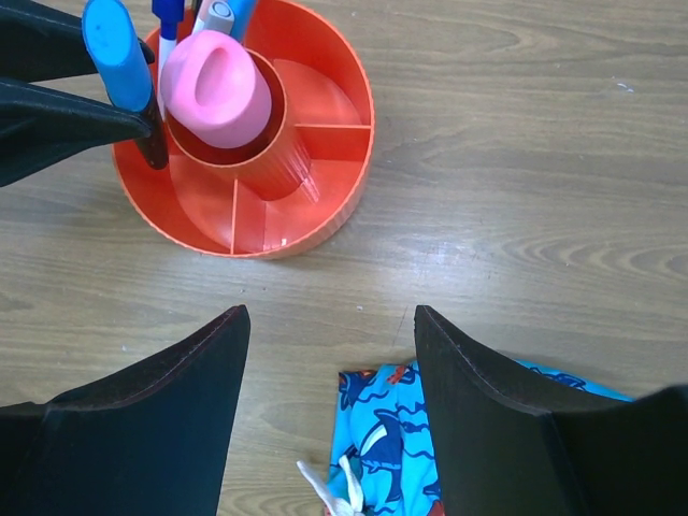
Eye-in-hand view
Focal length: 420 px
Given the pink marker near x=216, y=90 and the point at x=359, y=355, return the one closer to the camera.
the pink marker near x=216, y=90
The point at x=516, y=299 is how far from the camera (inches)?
12.5 inches
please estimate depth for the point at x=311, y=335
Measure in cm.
32.2 centimeters
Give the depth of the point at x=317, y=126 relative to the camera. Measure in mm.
230 millimeters
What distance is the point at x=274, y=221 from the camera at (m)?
0.300 meters
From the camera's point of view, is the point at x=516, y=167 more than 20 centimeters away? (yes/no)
yes
